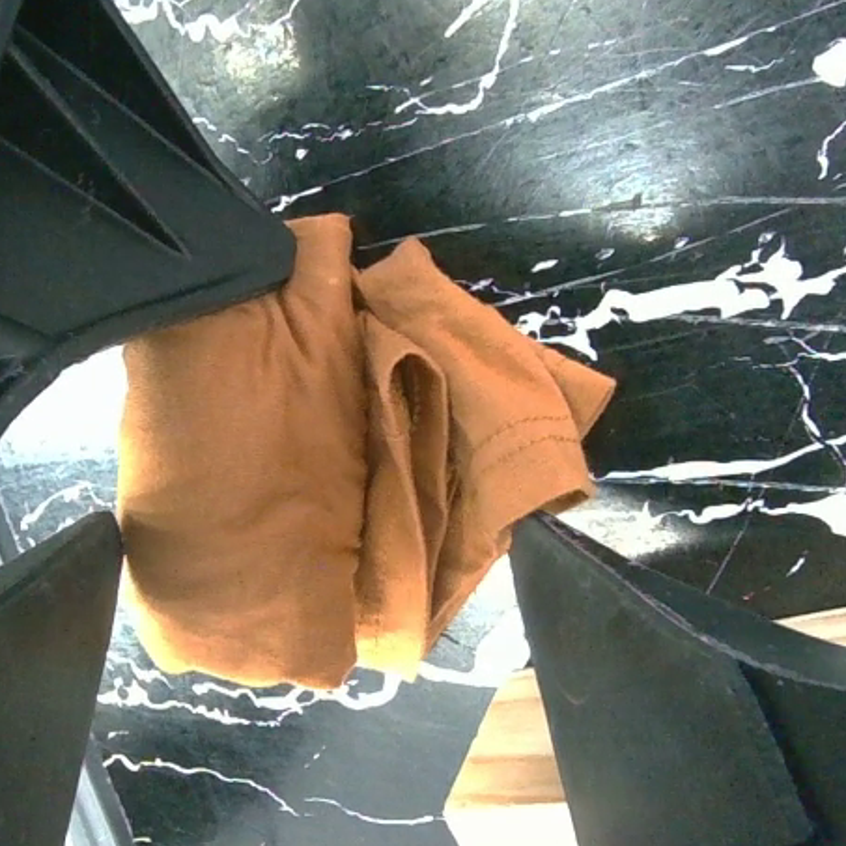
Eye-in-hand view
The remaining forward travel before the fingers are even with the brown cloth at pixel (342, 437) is 1 centimeter.
